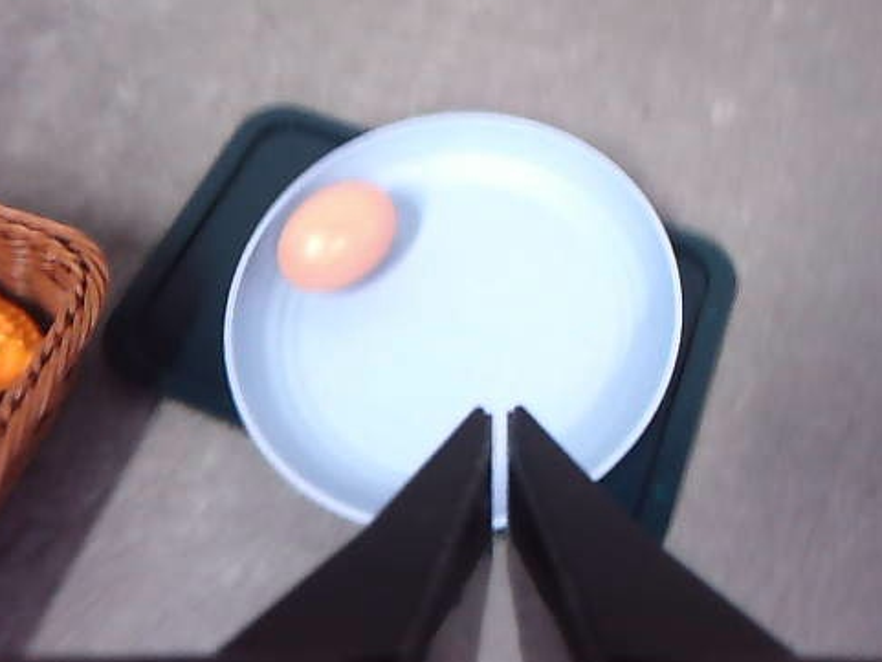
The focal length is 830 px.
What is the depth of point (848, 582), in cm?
33.1
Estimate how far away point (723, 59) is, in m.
0.471
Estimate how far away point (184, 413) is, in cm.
37.3
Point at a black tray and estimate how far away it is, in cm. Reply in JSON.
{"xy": [164, 331], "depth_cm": 39.0}
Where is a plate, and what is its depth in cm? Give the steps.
Location: (527, 285)
Endpoints: (226, 350), (675, 266)
Span in pixels = √((675 - 226)² + (350 - 266)²) = 457 px
Physical span ≈ 19.8 cm
Depth = focal length × physical span / span in pixels = 830 × 19.8 / 457 = 36.0 cm
